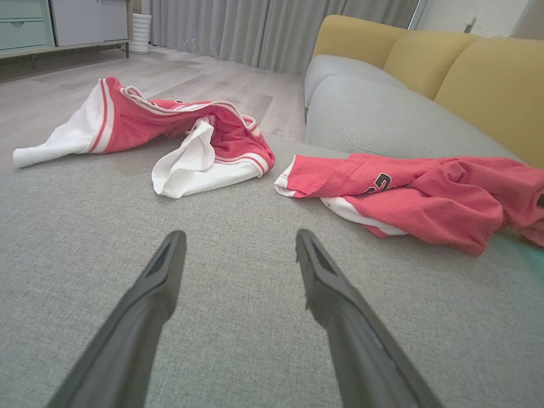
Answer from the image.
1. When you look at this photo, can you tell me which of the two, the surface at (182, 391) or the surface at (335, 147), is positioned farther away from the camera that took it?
surface at (335, 147)
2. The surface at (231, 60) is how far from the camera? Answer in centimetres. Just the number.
353.6
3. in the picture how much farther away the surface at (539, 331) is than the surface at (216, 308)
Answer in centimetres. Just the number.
4.4
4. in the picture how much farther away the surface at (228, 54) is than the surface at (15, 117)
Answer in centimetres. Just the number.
237.7
